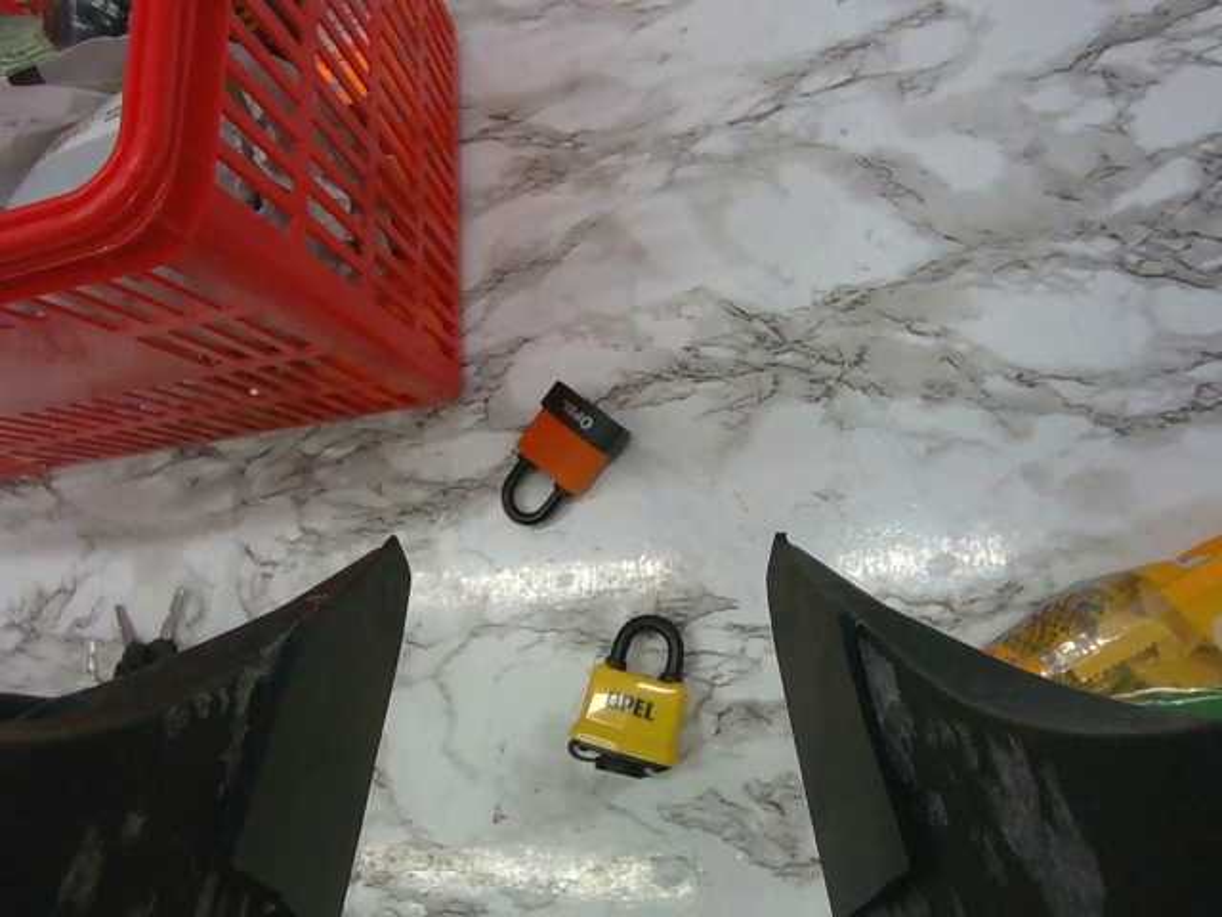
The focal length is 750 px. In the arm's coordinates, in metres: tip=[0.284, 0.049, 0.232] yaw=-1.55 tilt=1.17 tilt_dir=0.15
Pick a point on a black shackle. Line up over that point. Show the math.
Black shackle: at (652, 621)
Spot straight below the gripper: (736, 625)
Offset right in the image: about -0.038 m
Offset up in the image: about 0.003 m
Image right, in the arm's axes = (cos(yaw), sin(yaw)) = (cos(-1.55), sin(-1.55)) = (0.021, -1.000)
Image up, in the arm's axes = (-sin(yaw), cos(yaw)) = (1.000, 0.021)
Move = offset right * image right + offset up * image up = -0.038 * (0.021, -1.000) + 0.003 * (1.000, 0.021) = (0.002, 0.038) m
Goal = tip + move = (0.284, 0.049) + (0.002, 0.038) = (0.286, 0.087) m
Distance to move = sqrt(0.002^2 + 0.038^2) = 0.038 m
Lined up already (within 0.02 m)? 0.038 >= 0.02, so no
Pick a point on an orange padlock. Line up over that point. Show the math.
Orange padlock: at (569, 440)
Spot straight below the gripper: (736, 625)
Offset right in the image: about -0.075 m
Offset up in the image: about 0.091 m
Image right, in the arm's axes = (cos(yaw), sin(yaw)) = (cos(-1.55), sin(-1.55)) = (0.021, -1.000)
Image up, in the arm's axes = (-sin(yaw), cos(yaw)) = (1.000, 0.021)
Move = offset right * image right + offset up * image up = -0.075 * (0.021, -1.000) + 0.091 * (1.000, 0.021) = (0.089, 0.077) m
Goal = tip + move = (0.284, 0.049) + (0.089, 0.077) = (0.373, 0.126) m
Distance to move = sqrt(0.089^2 + 0.077^2) = 0.118 m
Lined up already (within 0.02 m)? 0.118 >= 0.02, so no
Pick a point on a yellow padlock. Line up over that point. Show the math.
Yellow padlock: at (625, 730)
Spot straight below the gripper: (736, 625)
Offset right in the image: about -0.047 m
Offset up in the image: about -0.045 m
Image right, in the arm's axes = (cos(yaw), sin(yaw)) = (cos(-1.55), sin(-1.55)) = (0.021, -1.000)
Image up, in the arm's axes = (-sin(yaw), cos(yaw)) = (1.000, 0.021)
Move = offset right * image right + offset up * image up = -0.047 * (0.021, -1.000) + (-0.045) * (1.000, 0.021) = (-0.046, 0.046) m
Goal = tip + move = (0.284, 0.049) + (-0.046, 0.046) = (0.238, 0.095) m
Distance to move = sqrt((-0.046)^2 + 0.046^2) = 0.065 m
Lined up already (within 0.02 m)? 0.065 >= 0.02, so no
